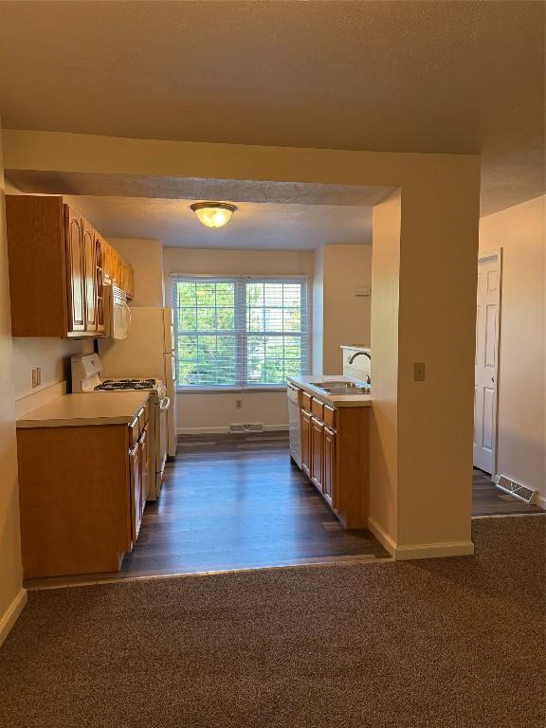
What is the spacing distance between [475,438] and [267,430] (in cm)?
271

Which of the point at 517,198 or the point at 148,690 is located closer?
the point at 148,690

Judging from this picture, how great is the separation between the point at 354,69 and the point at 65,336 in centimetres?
196

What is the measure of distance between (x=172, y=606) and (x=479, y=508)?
2494 mm

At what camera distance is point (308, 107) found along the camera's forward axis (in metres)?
2.18

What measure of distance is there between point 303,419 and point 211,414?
2.39m

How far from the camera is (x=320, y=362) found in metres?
6.22

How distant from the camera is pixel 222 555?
298cm

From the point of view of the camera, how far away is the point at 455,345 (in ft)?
9.53

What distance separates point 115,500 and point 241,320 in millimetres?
3982

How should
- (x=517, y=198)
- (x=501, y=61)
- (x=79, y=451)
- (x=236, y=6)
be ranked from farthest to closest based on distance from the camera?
(x=517, y=198) → (x=79, y=451) → (x=501, y=61) → (x=236, y=6)

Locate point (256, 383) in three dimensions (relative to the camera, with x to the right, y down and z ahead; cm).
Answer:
(-22, 26, 654)

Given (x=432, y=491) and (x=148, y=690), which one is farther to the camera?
(x=432, y=491)

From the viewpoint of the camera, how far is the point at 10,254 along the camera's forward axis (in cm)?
253

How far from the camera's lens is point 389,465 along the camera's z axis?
3027 mm

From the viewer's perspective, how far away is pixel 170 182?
2.66 m

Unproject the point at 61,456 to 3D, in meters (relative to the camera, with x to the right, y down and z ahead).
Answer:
(-1.16, 0.51, 2.65)

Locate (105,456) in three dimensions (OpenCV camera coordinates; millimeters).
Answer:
(-938, 518, 2713)

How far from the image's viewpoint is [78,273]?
288 centimetres

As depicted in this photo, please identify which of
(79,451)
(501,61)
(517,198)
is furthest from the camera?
(517,198)

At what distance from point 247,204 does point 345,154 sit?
52.6 inches

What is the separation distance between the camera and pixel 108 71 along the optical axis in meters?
1.87

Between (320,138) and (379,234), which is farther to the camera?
(379,234)
